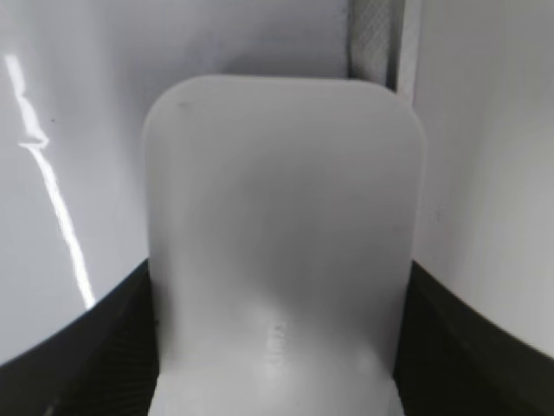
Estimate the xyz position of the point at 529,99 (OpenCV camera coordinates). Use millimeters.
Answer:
(73, -27, 125)

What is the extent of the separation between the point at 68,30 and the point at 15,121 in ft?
0.118

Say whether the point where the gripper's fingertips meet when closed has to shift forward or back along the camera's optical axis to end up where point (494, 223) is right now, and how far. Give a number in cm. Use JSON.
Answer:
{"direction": "forward", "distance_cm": 2.3}

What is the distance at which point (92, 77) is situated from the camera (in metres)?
0.126

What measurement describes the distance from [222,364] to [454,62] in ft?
0.336

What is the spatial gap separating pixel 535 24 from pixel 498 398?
100 millimetres

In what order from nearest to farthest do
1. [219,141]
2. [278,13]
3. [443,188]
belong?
[219,141]
[278,13]
[443,188]

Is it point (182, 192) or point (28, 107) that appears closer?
point (182, 192)

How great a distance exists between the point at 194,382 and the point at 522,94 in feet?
0.394

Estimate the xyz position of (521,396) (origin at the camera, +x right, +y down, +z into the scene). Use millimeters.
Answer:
(34, 28, 59)

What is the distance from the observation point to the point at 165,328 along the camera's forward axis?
0.104 meters

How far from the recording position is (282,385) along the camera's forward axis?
105mm

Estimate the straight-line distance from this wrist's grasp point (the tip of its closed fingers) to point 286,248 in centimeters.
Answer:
3.0

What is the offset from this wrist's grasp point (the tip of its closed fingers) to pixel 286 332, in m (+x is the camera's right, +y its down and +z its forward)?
(0.003, 0.007, -0.021)

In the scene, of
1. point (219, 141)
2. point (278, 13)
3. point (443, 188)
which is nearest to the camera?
point (219, 141)

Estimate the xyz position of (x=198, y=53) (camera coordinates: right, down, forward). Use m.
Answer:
(-0.023, -0.039, 0.121)

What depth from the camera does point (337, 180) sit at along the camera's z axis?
0.091m

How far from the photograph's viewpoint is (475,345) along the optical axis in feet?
0.247

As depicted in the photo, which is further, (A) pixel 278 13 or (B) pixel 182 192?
(A) pixel 278 13

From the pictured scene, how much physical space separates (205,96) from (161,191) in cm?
2.2

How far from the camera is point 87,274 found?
0.523ft

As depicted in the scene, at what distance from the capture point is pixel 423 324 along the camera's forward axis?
0.089 m

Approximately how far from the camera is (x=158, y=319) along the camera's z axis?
102 millimetres

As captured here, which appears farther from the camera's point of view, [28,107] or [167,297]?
[28,107]

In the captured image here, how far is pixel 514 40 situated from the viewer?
0.118 m

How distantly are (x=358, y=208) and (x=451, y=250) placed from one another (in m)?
0.074

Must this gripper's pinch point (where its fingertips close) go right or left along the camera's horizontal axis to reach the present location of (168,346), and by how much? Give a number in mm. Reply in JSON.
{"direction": "left", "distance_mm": 26}
